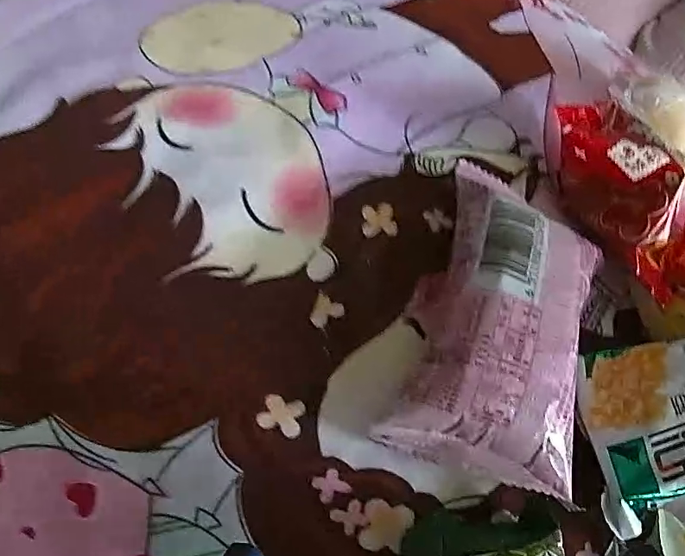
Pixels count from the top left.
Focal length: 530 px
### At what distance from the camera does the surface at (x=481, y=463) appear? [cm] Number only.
13.7

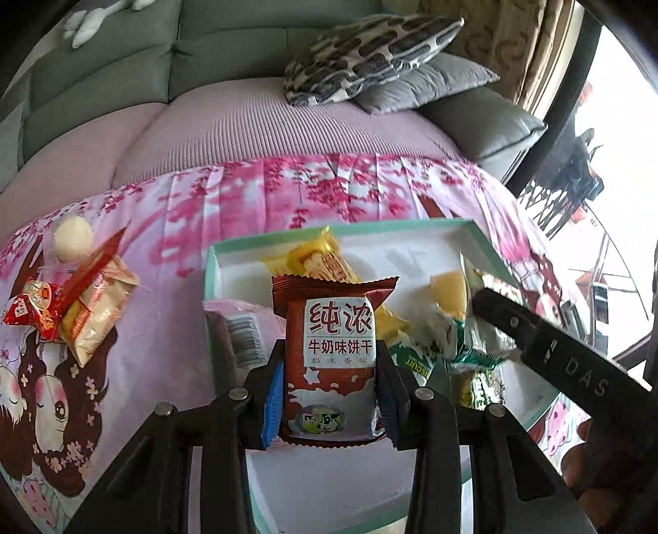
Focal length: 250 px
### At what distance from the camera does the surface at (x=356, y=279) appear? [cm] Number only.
16.4

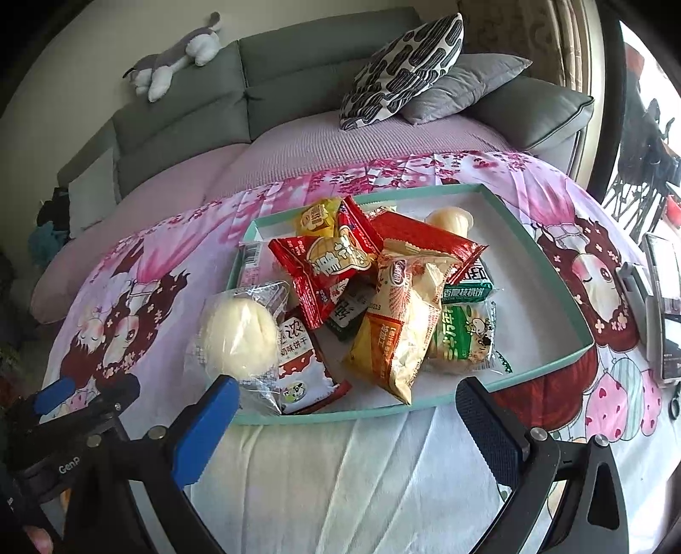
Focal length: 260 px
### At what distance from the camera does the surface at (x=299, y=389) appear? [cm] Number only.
16.2

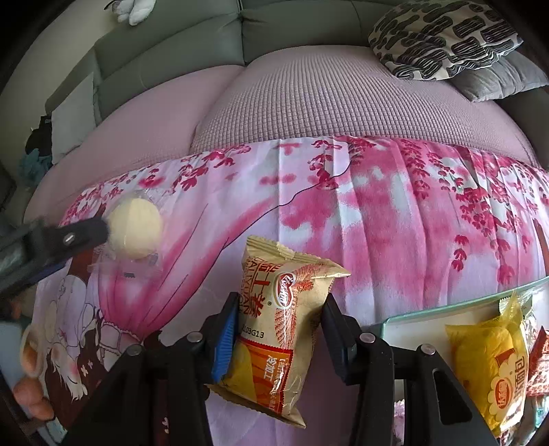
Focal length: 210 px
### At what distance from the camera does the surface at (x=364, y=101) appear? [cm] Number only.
22.5

